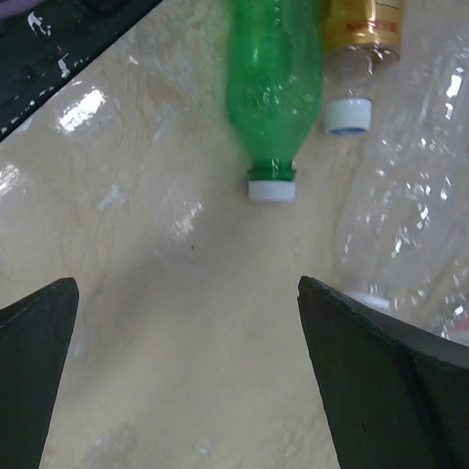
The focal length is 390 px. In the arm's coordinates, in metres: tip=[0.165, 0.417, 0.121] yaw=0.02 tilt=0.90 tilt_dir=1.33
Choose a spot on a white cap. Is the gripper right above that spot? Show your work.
White cap: pixel (346, 116)
Spot straight below the gripper: (137, 265)
Gap right in the image ≈ 0.133 m
Gap up in the image ≈ 0.098 m
Image right, in the arm's axes = (cos(yaw), sin(yaw)) = (cos(0.02), sin(0.02)) = (1.000, 0.020)
Image up, in the arm's axes = (-sin(yaw), cos(yaw)) = (-0.020, 1.000)
Move = gap right × image right + gap up × image up = 0.133 × (1.000, 0.020) + 0.098 × (-0.020, 1.000) = (0.131, 0.101) m
Target = tip + move = (0.165, 0.417) + (0.131, 0.101) = (0.296, 0.518) m
Distance to move = √(0.131² + 0.101²) = 0.165 m
Lined up (within 0.02 m)? 0.165 ≥ 0.02, so no
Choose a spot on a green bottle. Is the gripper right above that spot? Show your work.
Green bottle: pixel (275, 53)
Spot straight below the gripper: (137, 265)
Gap right in the image ≈ 0.079 m
Gap up in the image ≈ 0.132 m
Image right, in the arm's axes = (cos(yaw), sin(yaw)) = (cos(0.02), sin(0.02)) = (1.000, 0.020)
Image up, in the arm's axes = (-sin(yaw), cos(yaw)) = (-0.020, 1.000)
Move = gap right × image right + gap up × image up = 0.079 × (1.000, 0.020) + 0.132 × (-0.020, 1.000) = (0.076, 0.134) m
Target = tip + move = (0.165, 0.417) + (0.076, 0.134) = (0.241, 0.551) m
Distance to move = √(0.076² + 0.134²) = 0.154 m
Lined up (within 0.02 m)? 0.154 ≥ 0.02, so no
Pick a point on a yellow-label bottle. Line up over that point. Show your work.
Yellow-label bottle: pixel (362, 29)
Spot straight below the gripper: (137, 265)
Gap right in the image ≈ 0.127 m
Gap up in the image ≈ 0.145 m
Image right, in the arm's axes = (cos(yaw), sin(yaw)) = (cos(0.02), sin(0.02)) = (1.000, 0.020)
Image up, in the arm's axes = (-sin(yaw), cos(yaw)) = (-0.020, 1.000)
Move = gap right × image right + gap up × image up = 0.127 × (1.000, 0.020) + 0.145 × (-0.020, 1.000) = (0.124, 0.148) m
Target = tip + move = (0.165, 0.417) + (0.124, 0.148) = (0.289, 0.565) m
Distance to move = √(0.124² + 0.148²) = 0.193 m
Already lined up (within 0.02 m)? 0.193 ≥ 0.02, so no
